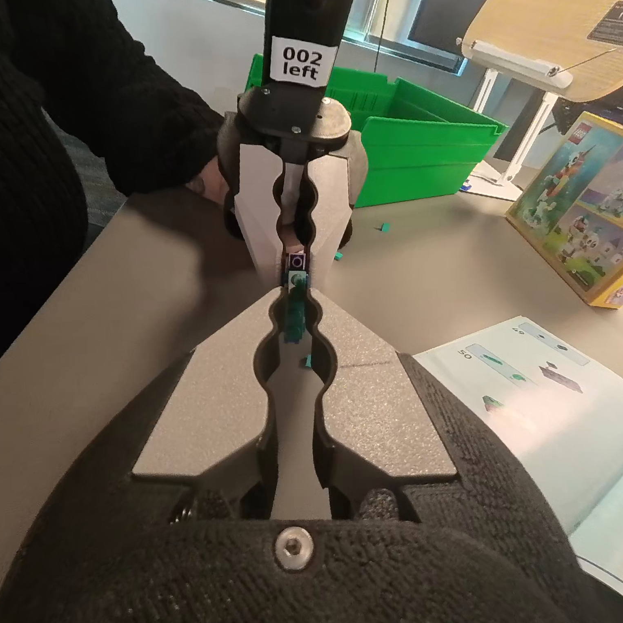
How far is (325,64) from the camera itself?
0.21 metres

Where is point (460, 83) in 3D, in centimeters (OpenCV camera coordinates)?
(110.2, -171.0, 257.1)

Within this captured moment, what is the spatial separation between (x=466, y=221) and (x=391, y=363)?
43.8 cm

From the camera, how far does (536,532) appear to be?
0.185ft

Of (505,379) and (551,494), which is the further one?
(505,379)

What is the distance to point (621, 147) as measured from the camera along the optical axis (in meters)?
0.37

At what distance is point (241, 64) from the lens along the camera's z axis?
2372mm

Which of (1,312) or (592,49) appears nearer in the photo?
(1,312)

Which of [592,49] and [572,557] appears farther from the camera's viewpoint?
[592,49]

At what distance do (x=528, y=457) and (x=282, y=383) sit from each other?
14.8 centimetres

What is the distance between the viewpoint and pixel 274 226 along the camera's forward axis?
169 mm

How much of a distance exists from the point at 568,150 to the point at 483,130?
103 mm

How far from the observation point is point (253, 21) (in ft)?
7.32

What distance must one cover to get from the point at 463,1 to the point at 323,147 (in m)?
1.46

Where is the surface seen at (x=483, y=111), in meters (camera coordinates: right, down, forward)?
(1.229, -1.439, 2.477)

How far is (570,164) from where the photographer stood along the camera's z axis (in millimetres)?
420

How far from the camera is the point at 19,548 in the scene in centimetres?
11.6

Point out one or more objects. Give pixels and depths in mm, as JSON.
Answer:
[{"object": "purple brick", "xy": [296, 261], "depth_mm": 158}, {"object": "set box", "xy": [605, 203], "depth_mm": 373}]
